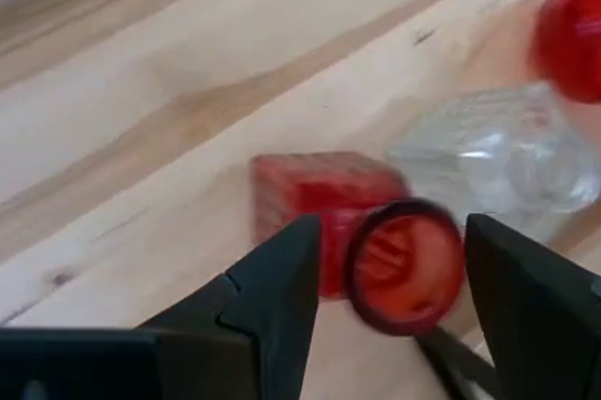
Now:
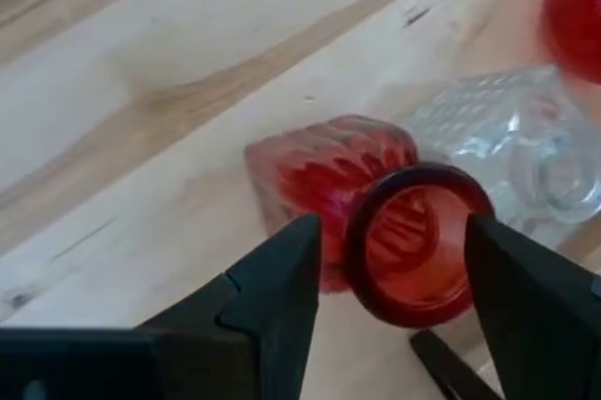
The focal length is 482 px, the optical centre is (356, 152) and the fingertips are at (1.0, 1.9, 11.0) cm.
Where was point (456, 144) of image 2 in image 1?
[459, 147]
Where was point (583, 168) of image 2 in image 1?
[572, 168]
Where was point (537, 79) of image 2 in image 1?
[529, 94]
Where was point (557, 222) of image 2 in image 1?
[551, 213]
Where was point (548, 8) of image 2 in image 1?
[538, 34]
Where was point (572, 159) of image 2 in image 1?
[562, 160]
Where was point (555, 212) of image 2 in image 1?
[549, 205]
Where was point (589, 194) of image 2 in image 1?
[578, 190]
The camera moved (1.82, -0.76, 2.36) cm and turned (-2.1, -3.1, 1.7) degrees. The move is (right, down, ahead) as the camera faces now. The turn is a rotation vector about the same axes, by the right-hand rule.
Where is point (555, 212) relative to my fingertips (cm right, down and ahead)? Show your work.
Match in image 1: (549, 205)
Lens distortion: small
With the camera's turn undone = (549, 205) rotated by (2.1, 3.1, -1.7) degrees = (581, 182)
Shift in y = 182 - 212 = -30 px
Pixels from centre = 182 - 152 = 30 px
Depth = (focal length * move down - pixels from centre * move ahead) / shift = (482 * (-0.76) - 30 * 2.36) / (-30) = (-366.32 - 70.8) / (-30) = -437.12 / (-30) = 14.6 cm
Right of the camera = (x - centre x) * depth / focal length = (555 - 356) * 14.6 / 482 = 6.0 cm
Down from the camera = (y - centre y) * depth / focal length = (212 - 152) * 14.6 / 482 = 1.8 cm
Offset = (right, down, depth) - fingertips = (6.0, 1.8, 14.6) - (1.0, 1.9, 11.0) = (5.0, -0.1, 3.6) cm
Is that point where the fingertips would close? no
